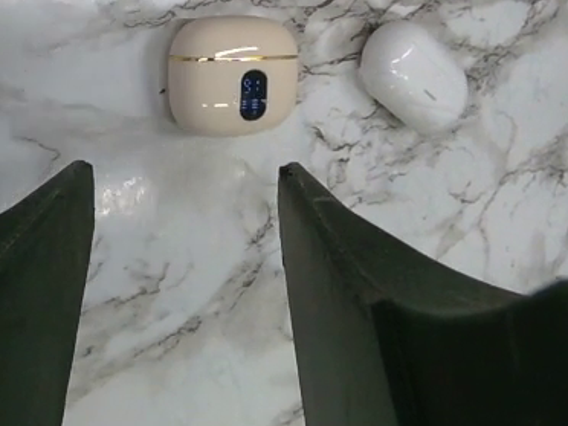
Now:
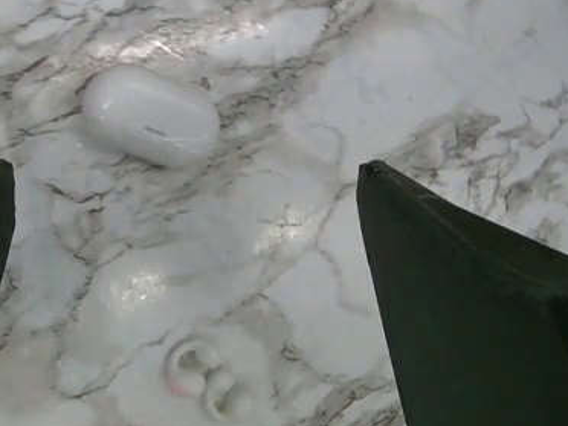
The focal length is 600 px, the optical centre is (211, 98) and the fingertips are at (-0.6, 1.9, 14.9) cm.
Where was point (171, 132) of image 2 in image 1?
[440, 99]
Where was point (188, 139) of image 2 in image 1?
[448, 108]
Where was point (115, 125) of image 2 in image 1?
[402, 82]
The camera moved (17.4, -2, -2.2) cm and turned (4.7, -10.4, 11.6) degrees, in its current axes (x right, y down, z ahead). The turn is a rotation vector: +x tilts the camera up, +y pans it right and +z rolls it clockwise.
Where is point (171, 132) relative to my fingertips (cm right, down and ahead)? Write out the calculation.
In image 1: (440, 99)
Lens distortion: small
Corrected for the turn = (440, 99) rotated by (-4.7, 10.4, -11.6) degrees = (575, 88)
Parallax in x = 575 - 171 = 404 px
Pixels from centre = 575 - 211 = 364 px
Depth = (focal length · move right - pixels from centre · move ahead) / parallax = (600 · 17.4 - 364 · (-2.2)) / 404 = (10440 - (-800.8)) / 404 = 11240.8 / 404 = 27.8 cm
Right of the camera = (x - centre x) · depth / focal length = (171 - 211) · 27.8 / 600 = -1.9 cm
Down from the camera = (y - centre y) · depth / focal length = (132 - 98) · 27.8 / 600 = 1.6 cm
From the fingertips = (right, down, depth) - fingertips = (-1.9, 1.6, 27.8) - (-0.6, 1.9, 14.9) = (-1.3, -0.3, 12.9) cm
If I closed now, would that point be between the fingertips? no
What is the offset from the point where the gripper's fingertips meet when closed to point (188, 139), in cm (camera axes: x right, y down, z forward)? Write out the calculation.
In image 1: (448, 108)
Lens distortion: small
Corrected for the turn = (448, 108) rotated by (-4.7, 10.4, -11.6) degrees = (587, 96)
Parallax in x = 587 - 188 = 399 px
Pixels from centre = 587 - 211 = 376 px
Depth = (focal length · move right - pixels from centre · move ahead) / parallax = (600 · 17.4 - 376 · (-2.2)) / 399 = (10440 - (-827.2)) / 399 = 11267.2 / 399 = 28.2 cm
Right of the camera = (x - centre x) · depth / focal length = (188 - 211) · 28.2 / 600 = -1.1 cm
Down from the camera = (y - centre y) · depth / focal length = (139 - 98) · 28.2 / 600 = 1.9 cm
From the fingertips = (right, down, depth) - fingertips = (-1.1, 1.9, 28.2) - (-0.6, 1.9, 14.9) = (-0.5, 0.0, 13.3) cm
If I closed now, would that point be between the fingertips? no
